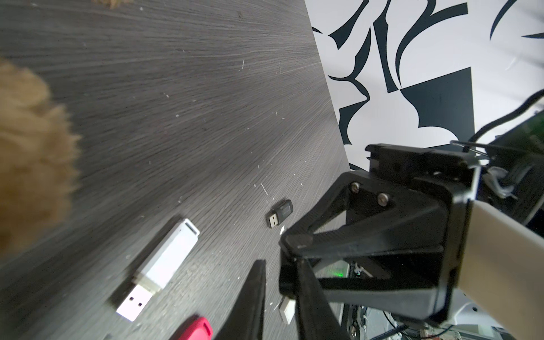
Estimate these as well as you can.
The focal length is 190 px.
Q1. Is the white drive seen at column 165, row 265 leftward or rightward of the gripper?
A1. left

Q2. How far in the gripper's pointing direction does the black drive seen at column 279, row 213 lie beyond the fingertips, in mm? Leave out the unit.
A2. 117

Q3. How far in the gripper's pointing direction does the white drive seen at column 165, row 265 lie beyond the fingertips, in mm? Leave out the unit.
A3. 15

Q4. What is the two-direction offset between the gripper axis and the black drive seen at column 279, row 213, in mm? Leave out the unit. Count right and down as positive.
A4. 3, 66

